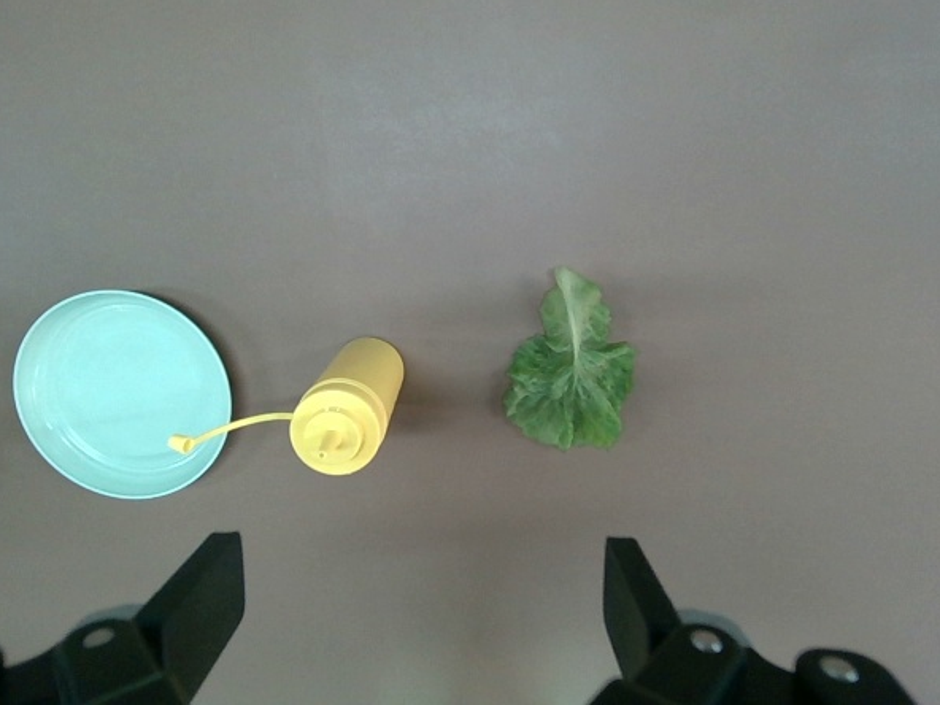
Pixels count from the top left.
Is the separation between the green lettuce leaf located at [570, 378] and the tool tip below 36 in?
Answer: yes
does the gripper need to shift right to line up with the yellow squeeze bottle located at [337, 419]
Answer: no
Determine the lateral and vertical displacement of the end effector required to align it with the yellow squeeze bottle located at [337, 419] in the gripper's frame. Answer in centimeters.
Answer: Aligning the claw with the yellow squeeze bottle located at [337, 419] in the end effector's frame takes 7.4 cm to the left and 2.8 cm down.
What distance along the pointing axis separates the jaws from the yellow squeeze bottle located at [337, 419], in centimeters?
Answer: The gripper's remaining advance to be level with the yellow squeeze bottle located at [337, 419] is 23.5 cm.
